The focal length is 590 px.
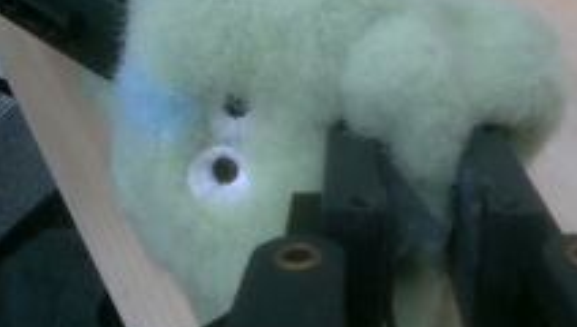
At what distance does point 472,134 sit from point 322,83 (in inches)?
0.92

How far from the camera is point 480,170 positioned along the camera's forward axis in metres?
0.077

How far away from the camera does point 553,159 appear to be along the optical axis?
0.556ft

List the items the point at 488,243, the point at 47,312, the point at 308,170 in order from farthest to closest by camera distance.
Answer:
the point at 47,312, the point at 308,170, the point at 488,243

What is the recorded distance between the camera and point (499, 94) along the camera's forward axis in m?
0.082

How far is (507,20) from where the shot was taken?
8.1 cm

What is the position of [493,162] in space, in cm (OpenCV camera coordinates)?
(2.8, 0.0, 7.9)

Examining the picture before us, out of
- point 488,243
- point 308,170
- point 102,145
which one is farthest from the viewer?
point 102,145

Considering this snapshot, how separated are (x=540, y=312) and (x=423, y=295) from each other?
0.026 meters

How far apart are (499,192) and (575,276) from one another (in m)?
0.014

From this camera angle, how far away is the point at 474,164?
7.9 cm

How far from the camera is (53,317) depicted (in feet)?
1.090

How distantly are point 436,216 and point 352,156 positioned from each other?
16 millimetres

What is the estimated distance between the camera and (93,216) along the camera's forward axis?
0.795 ft

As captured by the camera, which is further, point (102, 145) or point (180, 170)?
point (102, 145)

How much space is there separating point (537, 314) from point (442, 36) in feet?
0.128

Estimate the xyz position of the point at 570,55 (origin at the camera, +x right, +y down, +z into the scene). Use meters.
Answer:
(0.090, -0.034, 0.179)

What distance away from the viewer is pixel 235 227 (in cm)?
9.5

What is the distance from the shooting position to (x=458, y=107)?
0.081 m

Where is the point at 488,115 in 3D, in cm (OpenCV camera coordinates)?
(2.9, -0.7, 8.4)

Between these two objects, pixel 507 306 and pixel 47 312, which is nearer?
pixel 507 306

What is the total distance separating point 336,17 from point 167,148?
0.112 feet

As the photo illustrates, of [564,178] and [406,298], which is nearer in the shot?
[406,298]
